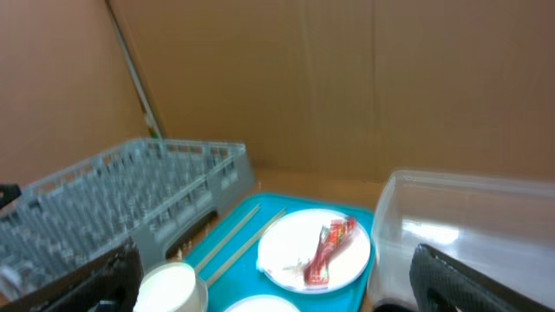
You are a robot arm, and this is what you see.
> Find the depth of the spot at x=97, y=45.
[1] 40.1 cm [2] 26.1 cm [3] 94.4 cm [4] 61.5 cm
[3] 94.4 cm
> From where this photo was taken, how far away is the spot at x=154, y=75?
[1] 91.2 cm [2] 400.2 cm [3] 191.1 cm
[1] 91.2 cm
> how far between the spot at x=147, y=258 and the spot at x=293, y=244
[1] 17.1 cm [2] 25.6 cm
[2] 25.6 cm
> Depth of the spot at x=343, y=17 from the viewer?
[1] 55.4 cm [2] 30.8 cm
[1] 55.4 cm
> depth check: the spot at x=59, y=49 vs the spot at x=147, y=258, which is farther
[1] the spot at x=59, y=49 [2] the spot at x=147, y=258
[1] the spot at x=59, y=49
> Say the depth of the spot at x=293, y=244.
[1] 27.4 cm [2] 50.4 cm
[2] 50.4 cm
